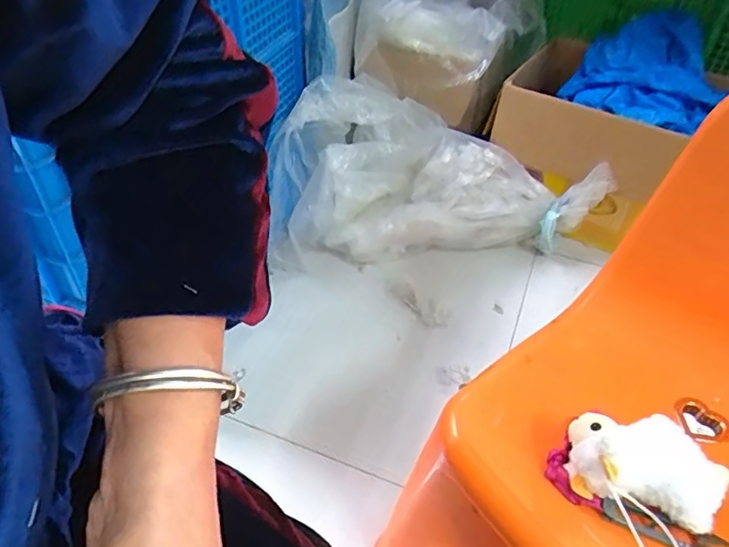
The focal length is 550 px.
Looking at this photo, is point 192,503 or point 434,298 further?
point 434,298

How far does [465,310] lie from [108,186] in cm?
83.0

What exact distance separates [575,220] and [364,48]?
0.54 metres

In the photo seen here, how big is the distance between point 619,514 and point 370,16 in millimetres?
932

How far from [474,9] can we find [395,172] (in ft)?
1.24

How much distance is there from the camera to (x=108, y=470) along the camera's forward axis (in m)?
0.23

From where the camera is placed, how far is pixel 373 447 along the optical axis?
819 millimetres

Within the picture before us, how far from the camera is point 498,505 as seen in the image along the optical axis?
1.428ft

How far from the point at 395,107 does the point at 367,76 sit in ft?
0.28

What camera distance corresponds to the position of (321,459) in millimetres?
809

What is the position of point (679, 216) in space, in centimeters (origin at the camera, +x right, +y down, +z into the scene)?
(31.4, -5.7, 54.8)

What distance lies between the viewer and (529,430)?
48.1 cm

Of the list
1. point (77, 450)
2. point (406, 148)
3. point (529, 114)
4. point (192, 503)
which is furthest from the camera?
point (529, 114)

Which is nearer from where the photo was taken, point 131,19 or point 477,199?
point 131,19

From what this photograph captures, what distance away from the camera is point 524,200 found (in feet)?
3.48

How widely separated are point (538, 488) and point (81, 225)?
15.14 inches

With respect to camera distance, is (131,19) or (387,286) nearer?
(131,19)

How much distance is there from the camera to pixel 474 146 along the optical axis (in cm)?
103.5

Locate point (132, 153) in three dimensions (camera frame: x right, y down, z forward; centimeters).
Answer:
(-11.1, -5.8, 26.3)

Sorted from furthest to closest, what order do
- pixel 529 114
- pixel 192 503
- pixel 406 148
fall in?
pixel 529 114 → pixel 406 148 → pixel 192 503

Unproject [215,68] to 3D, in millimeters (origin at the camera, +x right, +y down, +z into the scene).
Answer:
(-76, -105, 282)

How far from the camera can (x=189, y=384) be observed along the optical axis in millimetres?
238

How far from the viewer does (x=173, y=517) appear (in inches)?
8.38
